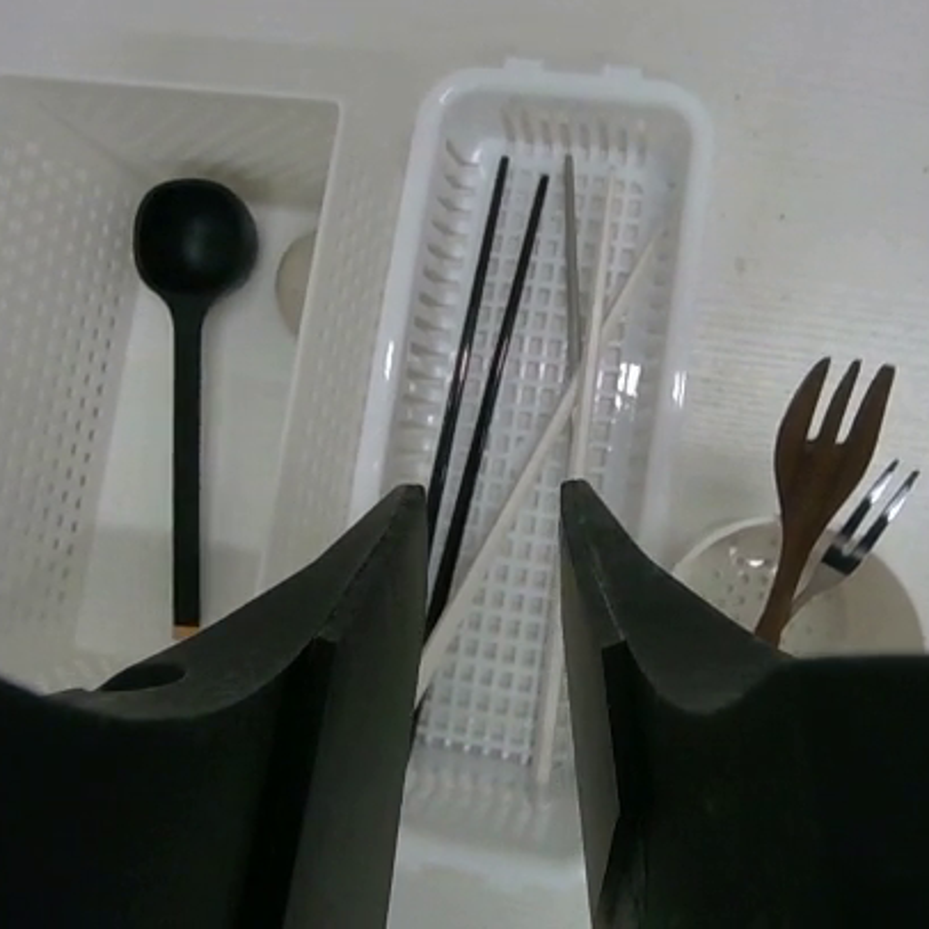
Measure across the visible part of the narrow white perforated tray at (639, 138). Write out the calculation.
True size ≈ 26.0 cm
Edge pixels: (462, 793), (577, 75)
Apparent size = sqrt((577 - 462)^2 + (793 - 75)^2) = 727 px
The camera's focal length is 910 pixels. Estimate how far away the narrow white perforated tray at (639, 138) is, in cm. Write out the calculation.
Distance from the camera = focal length * true size / apparent size = 910 * 26.0 / 727 = 32.5 cm
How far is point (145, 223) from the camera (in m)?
0.34
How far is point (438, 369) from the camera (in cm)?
34.7
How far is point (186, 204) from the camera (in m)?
0.34
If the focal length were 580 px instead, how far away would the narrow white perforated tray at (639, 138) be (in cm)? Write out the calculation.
Distance from the camera = focal length * true size / apparent size = 580 * 26.0 / 727 = 20.7 cm
